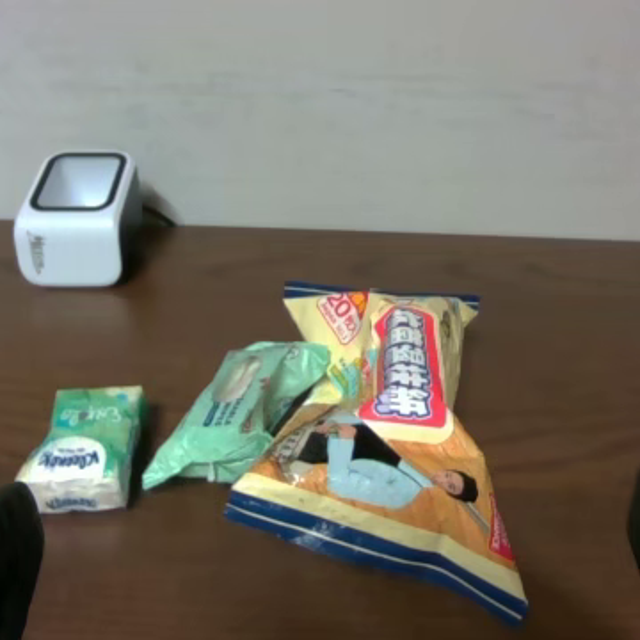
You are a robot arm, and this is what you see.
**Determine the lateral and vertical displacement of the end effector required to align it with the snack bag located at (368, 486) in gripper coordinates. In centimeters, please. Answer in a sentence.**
It's 2.1 centimeters to the right and 11.0 centimeters down in the gripper's frame.

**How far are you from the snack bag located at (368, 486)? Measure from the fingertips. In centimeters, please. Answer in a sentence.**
The distance separating the snack bag located at (368, 486) from the fingertips is 17.7 centimeters.

